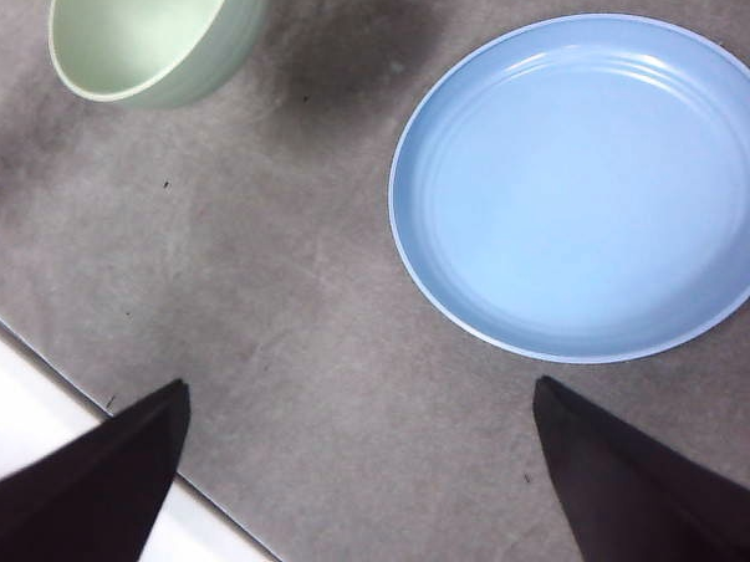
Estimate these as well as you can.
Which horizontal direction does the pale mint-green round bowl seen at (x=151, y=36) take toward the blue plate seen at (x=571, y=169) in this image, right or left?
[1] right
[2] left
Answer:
[1] right
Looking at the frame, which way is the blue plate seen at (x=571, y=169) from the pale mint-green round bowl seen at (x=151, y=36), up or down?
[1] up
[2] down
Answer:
[2] down
